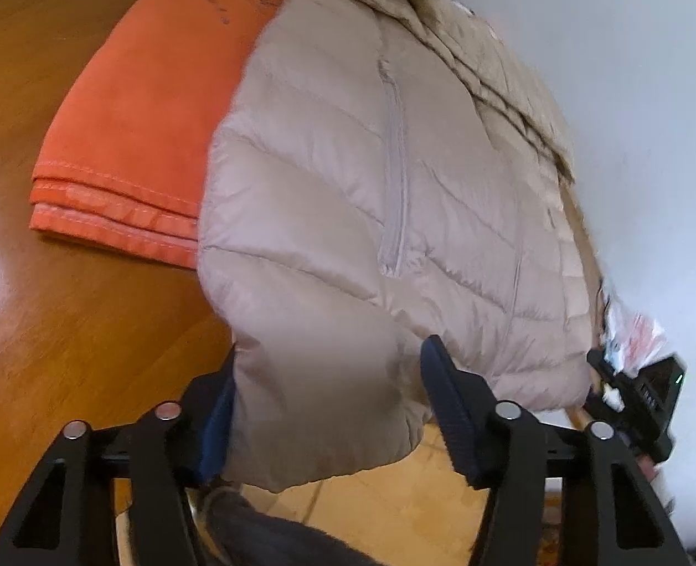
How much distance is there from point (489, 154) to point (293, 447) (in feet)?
0.79

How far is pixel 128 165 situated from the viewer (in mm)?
91

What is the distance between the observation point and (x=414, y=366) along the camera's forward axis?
11.9cm

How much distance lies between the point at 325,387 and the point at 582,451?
0.07 meters

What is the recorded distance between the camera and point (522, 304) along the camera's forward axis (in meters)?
0.23

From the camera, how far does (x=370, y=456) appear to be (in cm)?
10.5

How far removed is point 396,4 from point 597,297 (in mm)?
674

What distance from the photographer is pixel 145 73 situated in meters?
0.10

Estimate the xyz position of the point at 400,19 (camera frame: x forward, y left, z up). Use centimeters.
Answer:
(21.3, -4.5, 21.1)

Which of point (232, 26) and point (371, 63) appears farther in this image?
point (371, 63)

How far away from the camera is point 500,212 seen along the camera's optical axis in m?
0.22

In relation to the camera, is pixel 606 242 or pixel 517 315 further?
pixel 606 242

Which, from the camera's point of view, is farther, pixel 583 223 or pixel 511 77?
pixel 583 223

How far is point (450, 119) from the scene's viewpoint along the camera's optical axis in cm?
21.0

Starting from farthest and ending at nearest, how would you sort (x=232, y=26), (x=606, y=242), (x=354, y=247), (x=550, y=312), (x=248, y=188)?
(x=606, y=242)
(x=550, y=312)
(x=232, y=26)
(x=354, y=247)
(x=248, y=188)

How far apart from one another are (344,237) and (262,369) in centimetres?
5.2

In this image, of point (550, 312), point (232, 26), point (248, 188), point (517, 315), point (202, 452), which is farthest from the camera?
point (550, 312)

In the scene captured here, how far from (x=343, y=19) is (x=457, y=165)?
0.391 feet

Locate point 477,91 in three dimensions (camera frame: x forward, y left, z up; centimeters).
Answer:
(28.3, -13.0, 18.8)

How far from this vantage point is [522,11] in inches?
16.33

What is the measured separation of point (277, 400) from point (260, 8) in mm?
221

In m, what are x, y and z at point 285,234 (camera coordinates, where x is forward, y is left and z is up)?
(0.099, 0.018, 0.014)

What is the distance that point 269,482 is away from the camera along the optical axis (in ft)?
0.29
